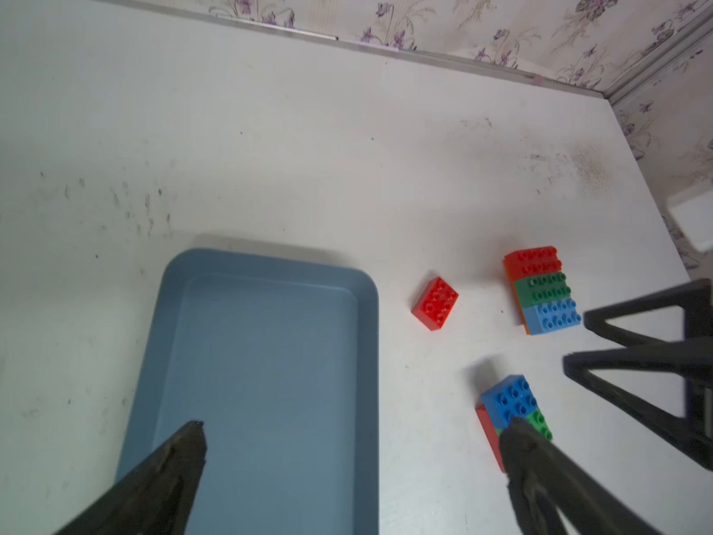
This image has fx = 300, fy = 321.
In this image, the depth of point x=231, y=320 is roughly 28.2 centimetres.
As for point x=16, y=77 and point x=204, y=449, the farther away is point x=16, y=77.
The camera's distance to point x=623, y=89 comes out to 64.6 centimetres.
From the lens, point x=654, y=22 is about 54.0 centimetres away.
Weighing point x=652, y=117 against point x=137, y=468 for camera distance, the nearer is point x=137, y=468.
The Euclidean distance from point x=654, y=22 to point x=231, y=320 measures 84.8 centimetres.
